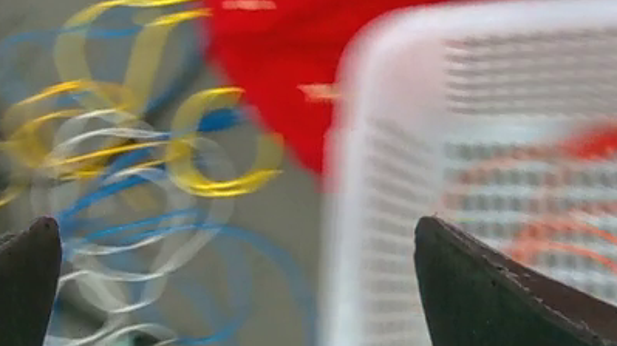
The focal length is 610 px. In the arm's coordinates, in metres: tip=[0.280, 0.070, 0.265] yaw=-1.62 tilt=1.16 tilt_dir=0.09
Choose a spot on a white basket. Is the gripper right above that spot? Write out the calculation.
White basket: at (453, 82)
Spot straight below the gripper: (337, 271)
Gap right in the image ≈ 0.062 m
Gap up in the image ≈ 0.103 m
Image right, in the arm's axes = (cos(yaw), sin(yaw)) = (cos(-1.62), sin(-1.62)) = (-0.049, -0.999)
Image up, in the arm's axes = (-sin(yaw), cos(yaw)) = (0.999, -0.049)
Move = gap right × image right + gap up × image up = 0.062 × (-0.049, -0.999) + 0.103 × (0.999, -0.049) = (0.100, -0.067) m
New position = tip + move = (0.280, 0.070) + (0.100, -0.067) = (0.380, 0.003) m
Distance to move = √(0.100² + (-0.067)²) = 0.120 m
Lined up (within 0.02 m)? 0.120 ≥ 0.02, so no
